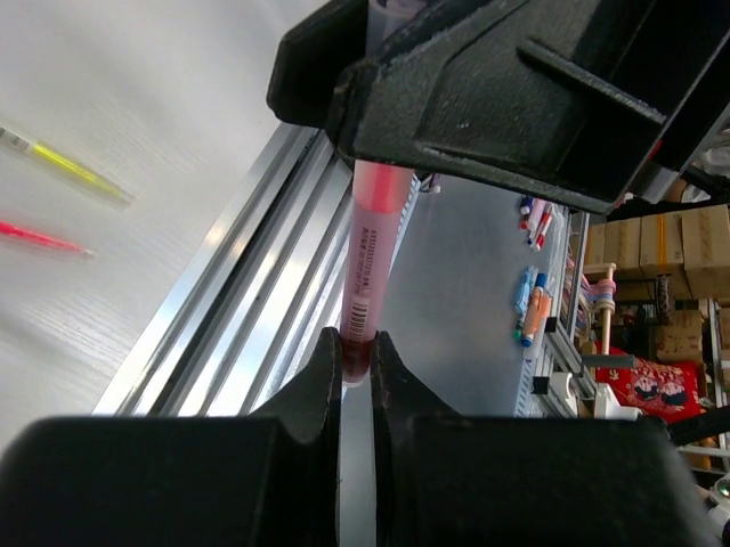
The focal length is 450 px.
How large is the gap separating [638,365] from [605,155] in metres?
3.62

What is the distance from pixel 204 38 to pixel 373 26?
11.70 inches

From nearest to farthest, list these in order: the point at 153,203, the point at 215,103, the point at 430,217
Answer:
the point at 153,203, the point at 215,103, the point at 430,217

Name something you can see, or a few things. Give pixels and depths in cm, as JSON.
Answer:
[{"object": "aluminium rail", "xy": [229, 309], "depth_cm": 30.9}]

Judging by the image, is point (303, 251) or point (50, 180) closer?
point (50, 180)

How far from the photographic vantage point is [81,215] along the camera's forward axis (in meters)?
0.24

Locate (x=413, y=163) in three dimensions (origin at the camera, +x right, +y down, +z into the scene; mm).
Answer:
(7, -18, 71)

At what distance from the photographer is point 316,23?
71 millimetres

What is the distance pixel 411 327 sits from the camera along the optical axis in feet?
1.53

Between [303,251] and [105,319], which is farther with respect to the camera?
[303,251]

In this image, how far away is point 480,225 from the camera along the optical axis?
0.61m

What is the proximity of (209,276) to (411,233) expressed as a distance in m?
0.24

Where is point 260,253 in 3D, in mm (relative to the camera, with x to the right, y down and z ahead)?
(-80, -18, 334)

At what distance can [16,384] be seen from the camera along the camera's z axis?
0.21 m

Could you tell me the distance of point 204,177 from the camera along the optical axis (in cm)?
30.2

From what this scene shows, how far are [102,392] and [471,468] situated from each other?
10.02 inches

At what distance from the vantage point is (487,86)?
73 millimetres

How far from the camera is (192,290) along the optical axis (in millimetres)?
288
